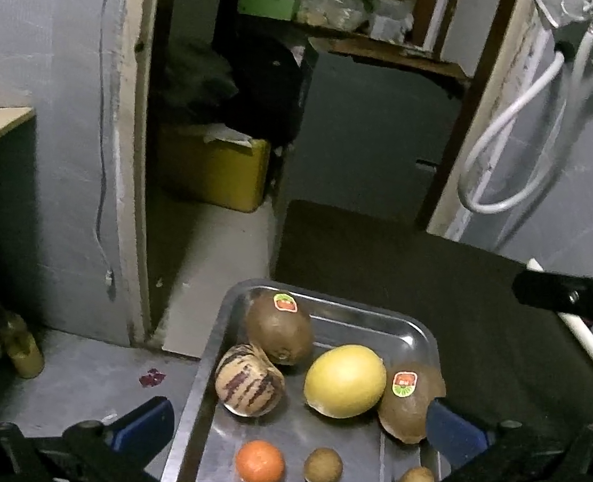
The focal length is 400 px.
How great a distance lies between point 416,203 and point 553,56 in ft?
2.342

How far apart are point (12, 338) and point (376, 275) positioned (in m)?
1.033

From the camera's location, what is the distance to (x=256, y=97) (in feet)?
5.287

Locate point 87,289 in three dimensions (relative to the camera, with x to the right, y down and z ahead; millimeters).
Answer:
(-604, 122, 1027)

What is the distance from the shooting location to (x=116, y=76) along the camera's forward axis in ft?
2.300

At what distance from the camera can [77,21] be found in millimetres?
621

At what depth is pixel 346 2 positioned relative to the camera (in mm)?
1678

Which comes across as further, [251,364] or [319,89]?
[319,89]

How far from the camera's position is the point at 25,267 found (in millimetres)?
981

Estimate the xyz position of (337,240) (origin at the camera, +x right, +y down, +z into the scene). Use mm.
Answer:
(51, -1, 496)

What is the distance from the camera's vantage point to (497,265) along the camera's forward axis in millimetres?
540

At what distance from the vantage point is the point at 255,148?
1.650 m

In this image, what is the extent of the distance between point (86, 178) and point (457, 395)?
86.5cm

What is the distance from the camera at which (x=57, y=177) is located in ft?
2.705

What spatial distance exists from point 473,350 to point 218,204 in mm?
1581

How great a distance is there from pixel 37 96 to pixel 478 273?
93.3 centimetres

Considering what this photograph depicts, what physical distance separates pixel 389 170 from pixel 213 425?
1054mm

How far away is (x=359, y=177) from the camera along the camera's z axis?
121.1 centimetres

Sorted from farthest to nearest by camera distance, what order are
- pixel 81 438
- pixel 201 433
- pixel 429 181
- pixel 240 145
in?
pixel 240 145 > pixel 429 181 > pixel 201 433 > pixel 81 438

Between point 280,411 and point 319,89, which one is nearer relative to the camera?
point 280,411

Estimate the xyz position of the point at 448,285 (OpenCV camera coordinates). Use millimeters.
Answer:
(191, 52, 471)

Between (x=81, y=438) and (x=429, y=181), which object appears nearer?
(x=81, y=438)

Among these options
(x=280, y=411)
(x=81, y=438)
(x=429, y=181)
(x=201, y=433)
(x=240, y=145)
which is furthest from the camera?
(x=240, y=145)
